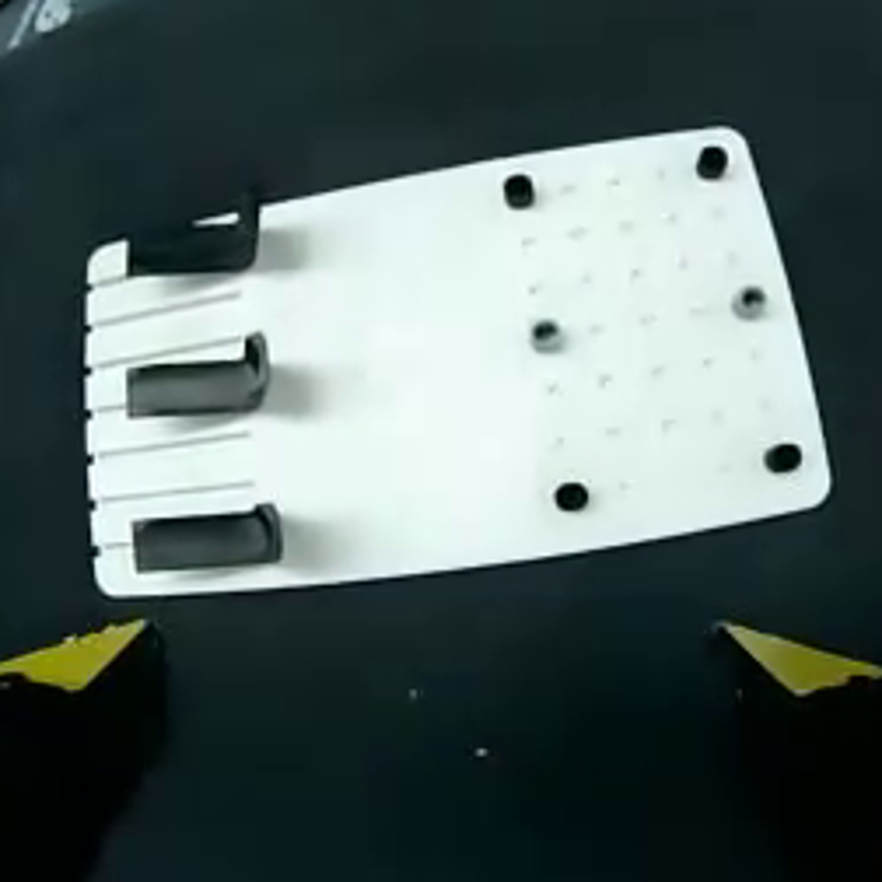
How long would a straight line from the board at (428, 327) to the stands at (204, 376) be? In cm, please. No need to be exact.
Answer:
That's roughly 9 cm.
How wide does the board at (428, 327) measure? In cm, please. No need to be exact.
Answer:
About 16 cm, judging by the image.
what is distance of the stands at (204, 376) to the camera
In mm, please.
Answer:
Somewhere near 271 mm.
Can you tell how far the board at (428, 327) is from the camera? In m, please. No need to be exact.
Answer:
0.29 m or so.
